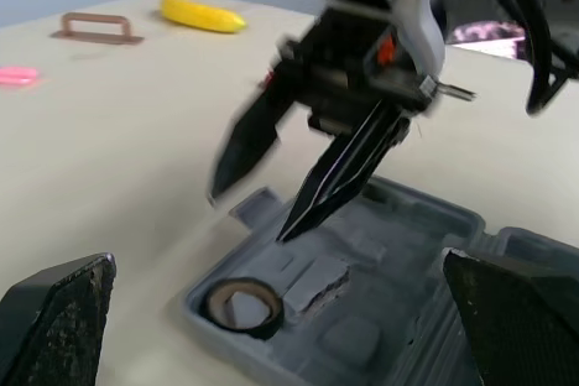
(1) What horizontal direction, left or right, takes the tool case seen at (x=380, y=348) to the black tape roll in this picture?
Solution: left
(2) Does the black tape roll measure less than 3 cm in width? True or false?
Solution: False
